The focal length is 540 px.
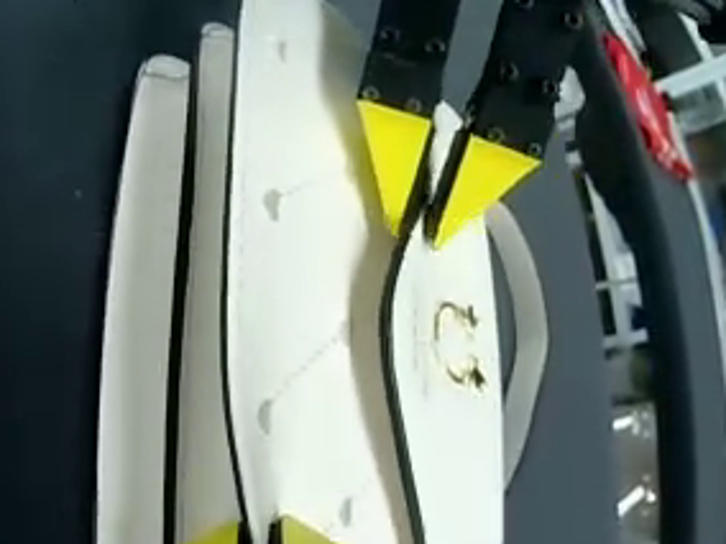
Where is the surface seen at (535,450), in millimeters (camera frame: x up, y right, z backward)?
(-103, 107, -302)

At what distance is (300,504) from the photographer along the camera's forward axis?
0.107m

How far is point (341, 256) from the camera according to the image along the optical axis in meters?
0.137

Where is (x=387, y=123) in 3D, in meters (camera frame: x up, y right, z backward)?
(0.040, 0.007, -0.142)

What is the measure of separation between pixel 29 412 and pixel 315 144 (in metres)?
0.102

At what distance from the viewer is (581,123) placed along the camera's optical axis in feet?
3.483

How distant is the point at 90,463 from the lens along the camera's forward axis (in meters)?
0.124

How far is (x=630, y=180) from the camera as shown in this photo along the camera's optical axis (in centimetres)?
90.2

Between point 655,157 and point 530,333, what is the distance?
0.909 m

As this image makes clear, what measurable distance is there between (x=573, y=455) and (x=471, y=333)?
0.766ft

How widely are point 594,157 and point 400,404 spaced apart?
1.061 metres

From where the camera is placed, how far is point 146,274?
0.485ft

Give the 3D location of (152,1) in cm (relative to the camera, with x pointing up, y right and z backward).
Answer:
(10.8, -7.6, -18.0)

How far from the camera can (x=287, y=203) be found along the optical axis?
0.125 m

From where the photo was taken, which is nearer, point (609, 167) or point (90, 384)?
point (90, 384)

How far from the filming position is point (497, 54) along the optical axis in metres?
0.136

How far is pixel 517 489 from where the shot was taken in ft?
0.914

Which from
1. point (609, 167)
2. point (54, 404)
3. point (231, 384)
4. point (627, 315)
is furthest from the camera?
point (627, 315)

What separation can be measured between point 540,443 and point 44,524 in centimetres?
27.9

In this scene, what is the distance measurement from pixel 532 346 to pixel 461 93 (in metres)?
0.170

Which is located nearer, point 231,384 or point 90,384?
point 231,384

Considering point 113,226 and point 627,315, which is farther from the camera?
point 627,315

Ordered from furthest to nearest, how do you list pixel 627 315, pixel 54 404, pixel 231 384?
pixel 627 315 > pixel 54 404 > pixel 231 384
